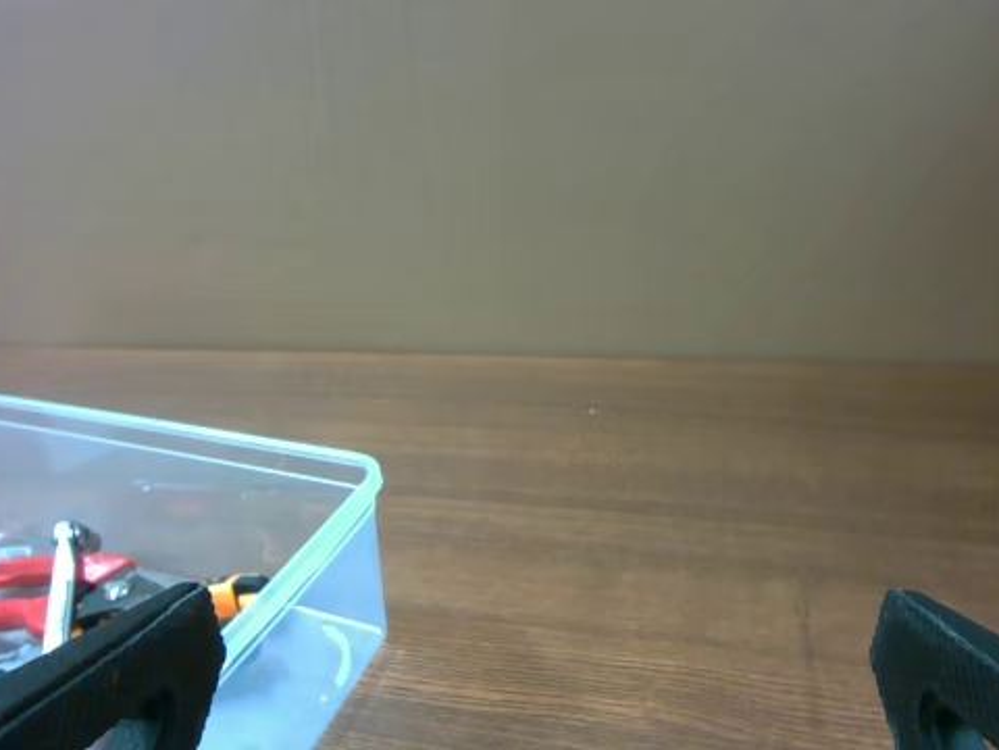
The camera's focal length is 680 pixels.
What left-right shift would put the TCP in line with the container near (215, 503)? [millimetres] 190 millimetres left
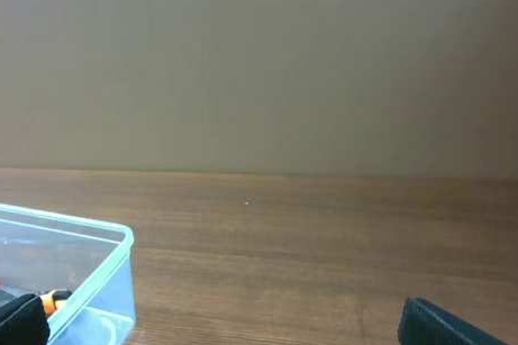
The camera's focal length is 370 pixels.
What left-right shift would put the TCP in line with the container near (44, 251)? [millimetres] 191 millimetres left
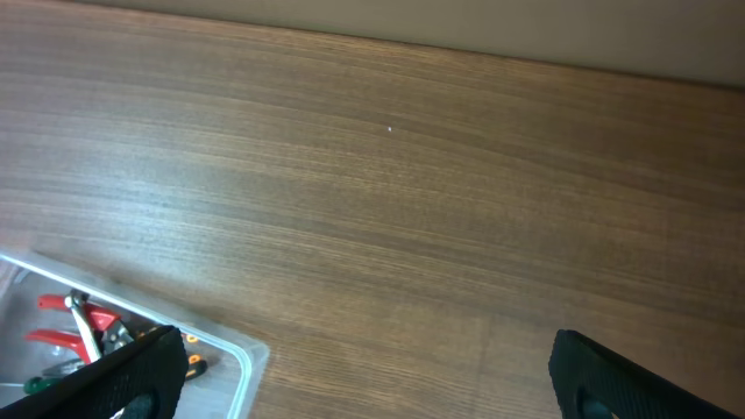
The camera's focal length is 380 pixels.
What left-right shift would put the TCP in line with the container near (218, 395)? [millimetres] 146 millimetres left
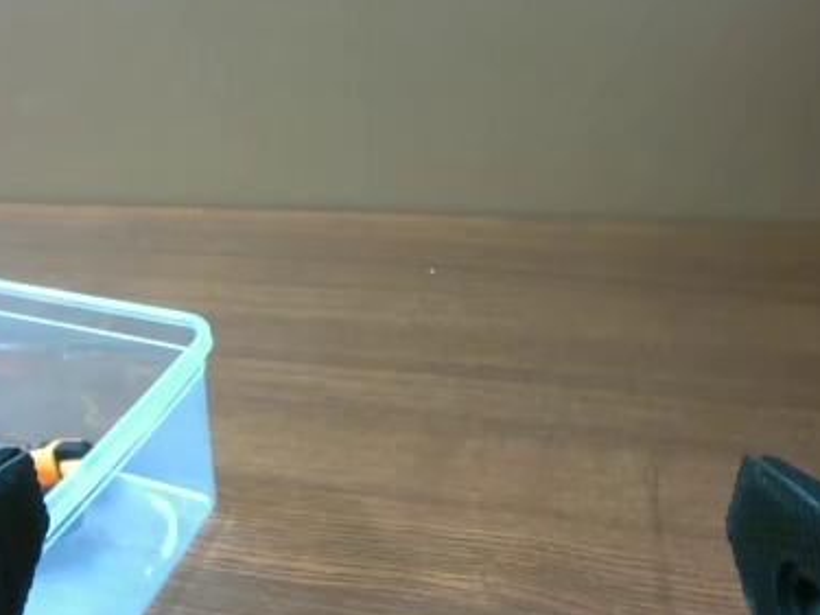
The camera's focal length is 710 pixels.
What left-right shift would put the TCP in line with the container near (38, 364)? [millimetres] 191 millimetres left
